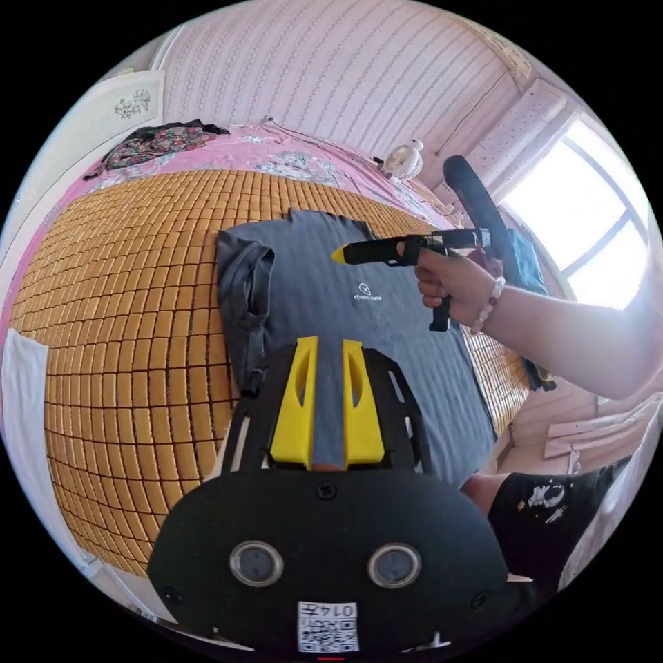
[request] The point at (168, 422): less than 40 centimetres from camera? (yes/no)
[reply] yes
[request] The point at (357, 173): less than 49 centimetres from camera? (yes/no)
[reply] no
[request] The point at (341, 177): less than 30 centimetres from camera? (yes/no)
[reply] no
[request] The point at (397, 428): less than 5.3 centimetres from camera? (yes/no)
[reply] no
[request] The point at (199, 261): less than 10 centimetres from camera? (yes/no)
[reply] no
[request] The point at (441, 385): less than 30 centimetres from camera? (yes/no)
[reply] no
